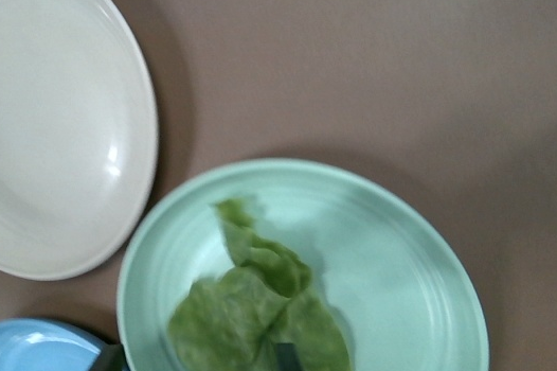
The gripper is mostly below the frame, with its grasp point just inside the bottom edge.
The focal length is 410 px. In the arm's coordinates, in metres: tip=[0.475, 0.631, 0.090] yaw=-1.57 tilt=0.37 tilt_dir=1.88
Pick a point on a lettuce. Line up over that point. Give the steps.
Lettuce: at (255, 325)
Where the gripper would land: (245, 296)
Error right in the image ≈ 0.007 m
Error up in the image ≈ -0.015 m
Image right, in the arm's axes = (cos(yaw), sin(yaw)) = (cos(-1.57), sin(-1.57)) = (0.001, -1.000)
Image up, in the arm's axes = (-sin(yaw), cos(yaw)) = (1.000, 0.001)
Move = error right × image right + error up × image up = 0.007 × (0.001, -1.000) + (-0.015) × (1.000, 0.001) = (-0.015, -0.007) m
New position = tip + move = (0.475, 0.631) + (-0.015, -0.007) = (0.460, 0.624) m
Length of the move = √((-0.015)² + (-0.007)²) = 0.017 m
Lined up before moving (within 0.02 m)? 0.017 < 0.02, so yes
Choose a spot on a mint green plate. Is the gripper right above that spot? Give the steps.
Mint green plate: at (415, 294)
Where the gripper would land: (245, 296)
Error right in the image ≈ 0.086 m
Error up in the image ≈ 0.005 m
Image right, in the arm's axes = (cos(yaw), sin(yaw)) = (cos(-1.57), sin(-1.57)) = (0.001, -1.000)
Image up, in the arm's axes = (-sin(yaw), cos(yaw)) = (1.000, 0.001)
Move = error right × image right + error up × image up = 0.086 × (0.001, -1.000) + 0.005 × (1.000, 0.001) = (0.005, -0.086) m
New position = tip + move = (0.475, 0.631) + (0.005, -0.086) = (0.480, 0.545) m
Length of the move = √(0.005² + (-0.086)²) = 0.086 m
Lined up (within 0.02 m)? 0.086 ≥ 0.02, so no
